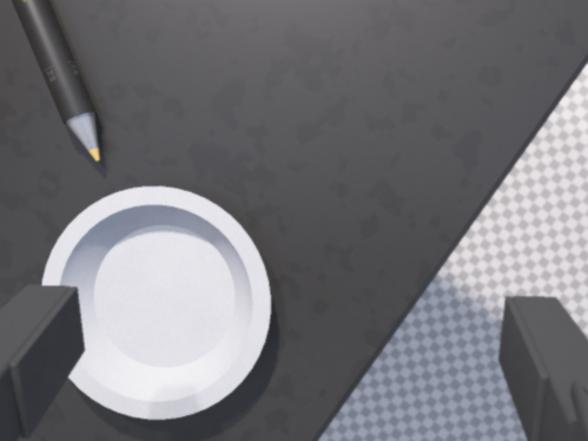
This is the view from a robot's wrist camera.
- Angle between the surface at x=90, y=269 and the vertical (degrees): 42 degrees
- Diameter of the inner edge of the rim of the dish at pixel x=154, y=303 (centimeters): 5.3 cm
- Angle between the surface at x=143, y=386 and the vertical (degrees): 39 degrees
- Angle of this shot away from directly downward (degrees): 9 degrees
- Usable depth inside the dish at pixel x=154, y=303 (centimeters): 0.8 cm
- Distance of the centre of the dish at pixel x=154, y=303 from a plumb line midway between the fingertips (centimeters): 4.2 cm
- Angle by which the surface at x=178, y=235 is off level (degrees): 0 degrees
